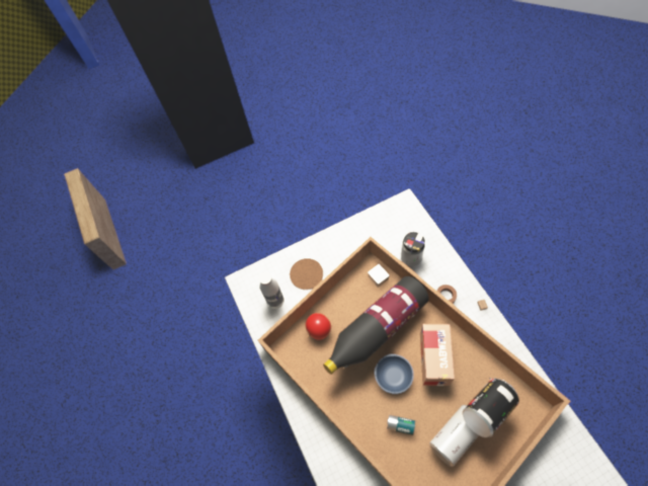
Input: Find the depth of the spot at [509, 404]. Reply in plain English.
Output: The spot at [509, 404] sits about 100.3 centimeters away.
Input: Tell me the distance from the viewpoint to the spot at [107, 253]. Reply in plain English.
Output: Around 207.9 centimeters.
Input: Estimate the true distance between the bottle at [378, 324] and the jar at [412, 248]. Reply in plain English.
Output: ~23.0 centimeters
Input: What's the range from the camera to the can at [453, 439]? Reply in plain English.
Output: Looks like 103.0 centimeters.
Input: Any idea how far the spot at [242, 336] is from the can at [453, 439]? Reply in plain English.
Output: 114.6 centimeters
